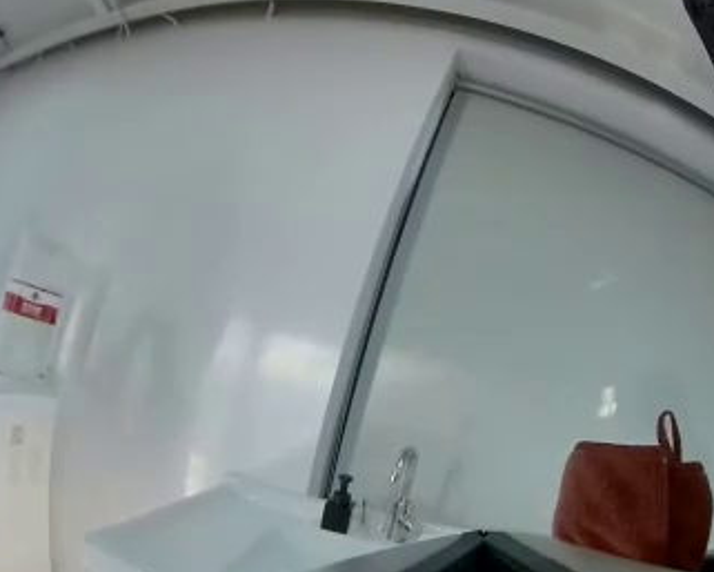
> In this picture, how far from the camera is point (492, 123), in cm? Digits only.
139.0
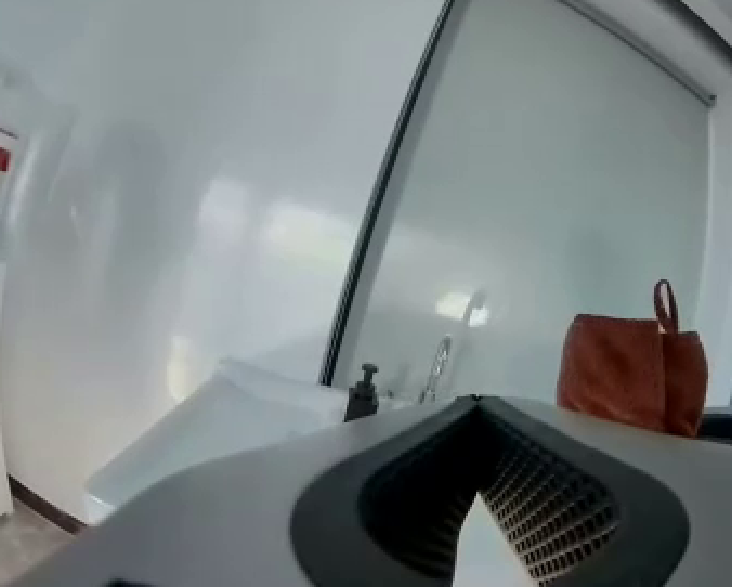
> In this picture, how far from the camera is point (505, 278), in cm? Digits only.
98.8
